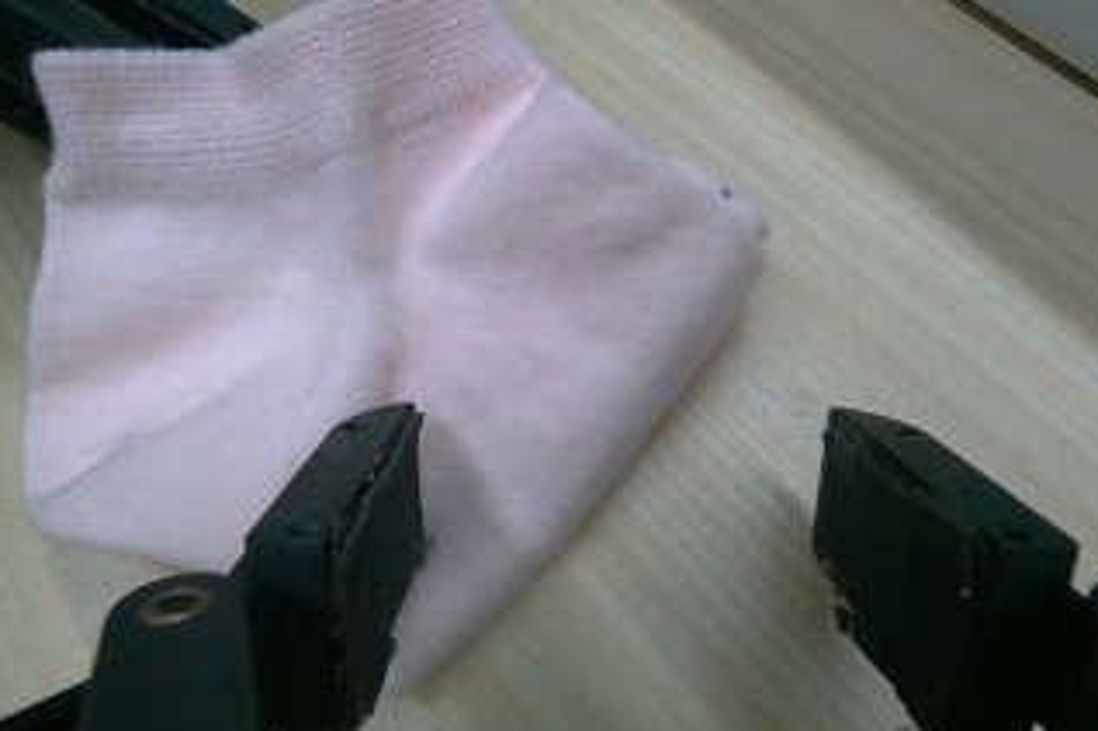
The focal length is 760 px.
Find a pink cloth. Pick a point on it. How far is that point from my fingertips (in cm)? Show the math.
Where the fingertips would meet: at (612, 459), depth ≈ 11.2 cm
Pink cloth: at (361, 226), depth ≈ 10.9 cm
Forward = object depth - fingertip depth = 10.9 - 11.2 = -0.3 cm
Right of the fingertips ≈ -3.7 cm
Down from the fingertips ≈ -3.4 cm
Total distance = sqrt(forward^2 + right^2 + down^2) = sqrt((-0.3)^2 + (-3.7)^2 + (-3.4)^2) = 5.0 cm
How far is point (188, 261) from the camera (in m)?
0.09
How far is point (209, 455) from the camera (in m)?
0.09
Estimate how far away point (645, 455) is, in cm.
11.7
